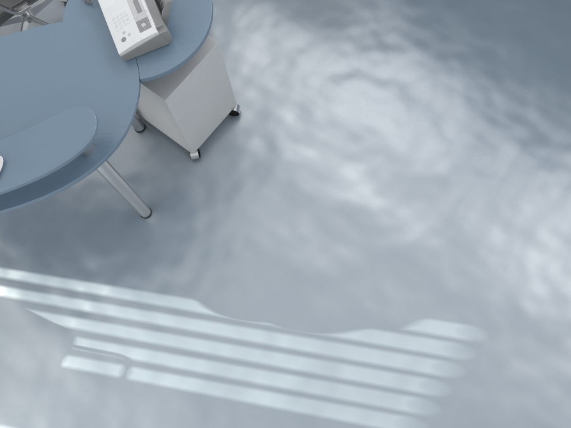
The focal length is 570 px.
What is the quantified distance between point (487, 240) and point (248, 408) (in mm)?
1371

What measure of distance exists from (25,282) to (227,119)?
1.31 meters

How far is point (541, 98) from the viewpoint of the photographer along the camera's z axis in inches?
115

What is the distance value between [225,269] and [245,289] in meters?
0.14

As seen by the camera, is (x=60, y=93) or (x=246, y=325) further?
(x=246, y=325)

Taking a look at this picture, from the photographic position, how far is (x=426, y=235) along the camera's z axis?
2738mm

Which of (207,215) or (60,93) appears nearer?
(60,93)

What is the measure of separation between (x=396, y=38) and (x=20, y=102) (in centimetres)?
193

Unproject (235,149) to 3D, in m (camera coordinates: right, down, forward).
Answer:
(-0.26, -0.33, 2.95)

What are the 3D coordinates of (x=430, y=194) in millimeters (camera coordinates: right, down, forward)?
(714, -94, 2802)

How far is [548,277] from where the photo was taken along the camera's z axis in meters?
2.64

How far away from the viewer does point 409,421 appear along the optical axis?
97.3 inches

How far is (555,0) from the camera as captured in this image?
123 inches

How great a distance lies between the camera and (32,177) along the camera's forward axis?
6.45 feet

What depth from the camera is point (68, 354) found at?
2660 mm

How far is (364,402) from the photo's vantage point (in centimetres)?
251

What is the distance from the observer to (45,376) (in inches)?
104

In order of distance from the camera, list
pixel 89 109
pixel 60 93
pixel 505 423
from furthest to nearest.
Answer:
pixel 505 423 > pixel 60 93 > pixel 89 109

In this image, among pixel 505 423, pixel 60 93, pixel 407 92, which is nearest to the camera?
pixel 60 93

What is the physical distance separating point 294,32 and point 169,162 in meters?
1.00

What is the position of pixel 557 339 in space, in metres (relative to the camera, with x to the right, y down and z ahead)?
(1.23, 0.56, 2.55)

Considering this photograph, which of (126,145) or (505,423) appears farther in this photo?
(126,145)

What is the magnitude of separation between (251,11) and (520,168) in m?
1.68
